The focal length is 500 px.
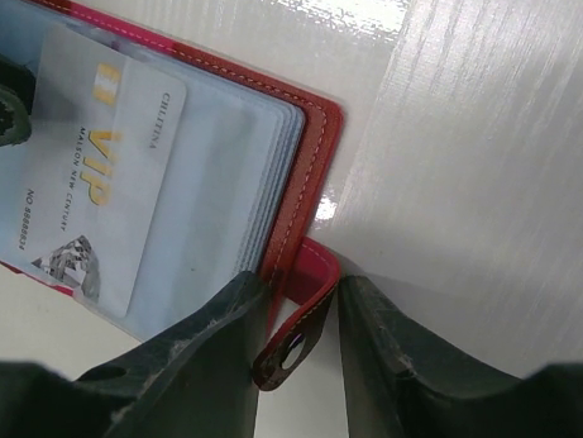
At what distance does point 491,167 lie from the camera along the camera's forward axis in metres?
0.129

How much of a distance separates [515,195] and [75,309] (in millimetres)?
166

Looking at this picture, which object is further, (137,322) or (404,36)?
(137,322)

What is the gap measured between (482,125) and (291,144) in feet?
0.169

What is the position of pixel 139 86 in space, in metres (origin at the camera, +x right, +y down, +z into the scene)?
(-0.047, -0.041, 0.155)

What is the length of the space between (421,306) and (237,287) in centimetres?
5.6

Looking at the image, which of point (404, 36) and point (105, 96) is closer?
point (404, 36)

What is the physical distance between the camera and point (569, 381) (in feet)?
0.104

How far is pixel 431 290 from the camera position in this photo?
0.466 feet

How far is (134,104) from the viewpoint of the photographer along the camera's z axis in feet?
0.514

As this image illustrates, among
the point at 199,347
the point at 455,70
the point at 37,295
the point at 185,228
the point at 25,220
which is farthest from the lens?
the point at 37,295

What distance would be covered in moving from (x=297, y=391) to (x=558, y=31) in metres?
0.131

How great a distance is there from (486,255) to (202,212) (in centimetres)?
8.4

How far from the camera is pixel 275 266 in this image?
0.500 ft

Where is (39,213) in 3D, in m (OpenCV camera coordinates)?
(-0.090, -0.002, 0.180)

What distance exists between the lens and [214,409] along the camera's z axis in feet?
0.250

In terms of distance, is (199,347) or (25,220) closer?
(199,347)

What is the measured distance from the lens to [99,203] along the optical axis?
6.67 inches

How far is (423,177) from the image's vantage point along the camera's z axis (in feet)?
0.448

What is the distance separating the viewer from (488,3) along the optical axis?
121 mm

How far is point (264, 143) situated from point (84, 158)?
6.7 centimetres

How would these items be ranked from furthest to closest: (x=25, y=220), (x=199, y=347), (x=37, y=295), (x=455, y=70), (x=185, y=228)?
(x=37, y=295) → (x=25, y=220) → (x=185, y=228) → (x=455, y=70) → (x=199, y=347)

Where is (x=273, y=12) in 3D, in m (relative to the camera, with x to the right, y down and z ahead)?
(-0.005, -0.060, 0.143)
